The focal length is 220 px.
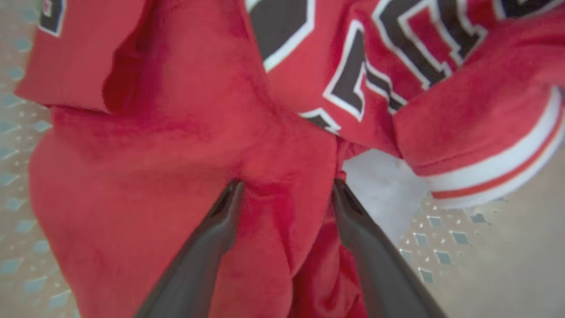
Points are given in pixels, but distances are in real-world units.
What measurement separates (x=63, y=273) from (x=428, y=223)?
195 mm

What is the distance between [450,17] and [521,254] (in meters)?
0.10

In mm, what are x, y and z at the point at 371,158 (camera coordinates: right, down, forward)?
(52, -6, 128)

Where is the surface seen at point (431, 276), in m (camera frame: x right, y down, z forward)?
(0.074, 0.054, 0.105)

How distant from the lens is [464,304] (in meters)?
0.09

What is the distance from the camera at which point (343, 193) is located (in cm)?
9.2

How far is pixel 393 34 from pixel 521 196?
0.281 feet

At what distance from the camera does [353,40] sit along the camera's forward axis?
0.08 meters

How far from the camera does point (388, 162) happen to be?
128 millimetres

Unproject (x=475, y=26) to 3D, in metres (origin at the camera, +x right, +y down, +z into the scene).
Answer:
(0.066, -0.049, 0.070)

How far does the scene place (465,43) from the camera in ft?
0.24

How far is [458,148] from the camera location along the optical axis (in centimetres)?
7.3

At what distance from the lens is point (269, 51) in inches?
2.63

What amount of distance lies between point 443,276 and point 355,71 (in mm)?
104

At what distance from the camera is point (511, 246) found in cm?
8.3

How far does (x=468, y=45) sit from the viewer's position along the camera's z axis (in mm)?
74

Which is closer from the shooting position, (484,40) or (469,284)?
(484,40)
